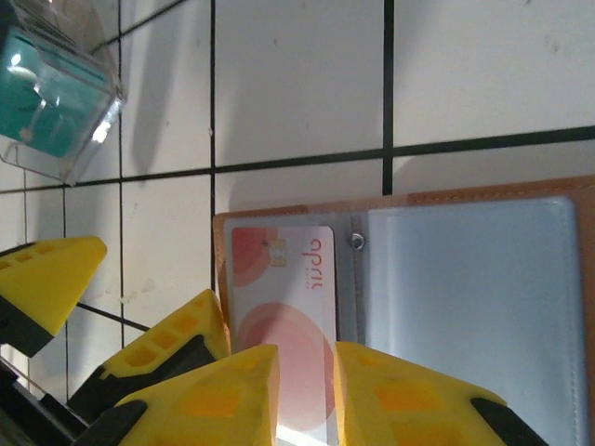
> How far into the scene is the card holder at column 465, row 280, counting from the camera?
11.7 cm
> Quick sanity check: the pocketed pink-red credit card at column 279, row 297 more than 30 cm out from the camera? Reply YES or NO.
NO
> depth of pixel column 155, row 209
23.2 cm
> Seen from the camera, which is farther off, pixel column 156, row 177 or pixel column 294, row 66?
pixel column 156, row 177
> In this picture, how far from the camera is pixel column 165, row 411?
6.1 cm
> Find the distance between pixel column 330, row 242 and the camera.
13.9 cm
